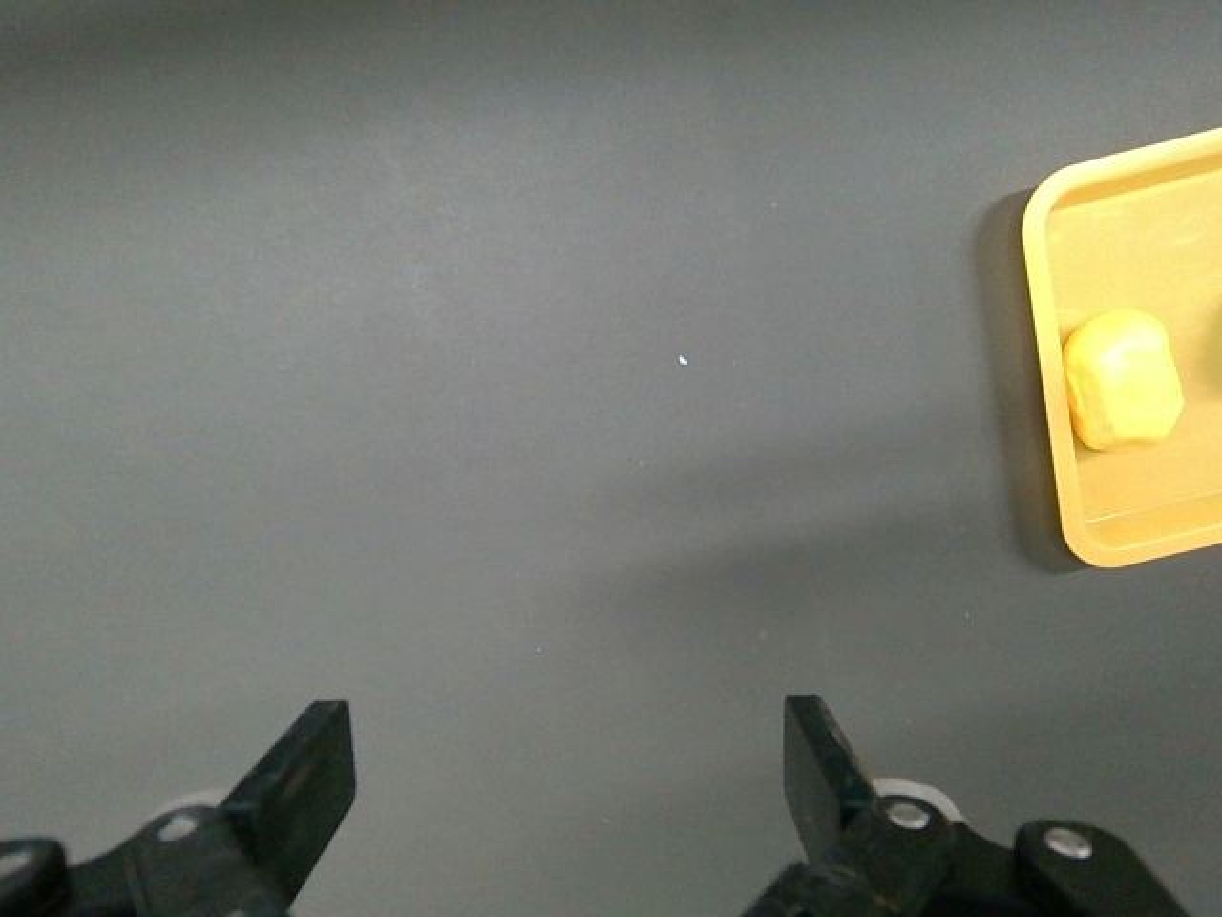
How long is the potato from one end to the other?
84 millimetres
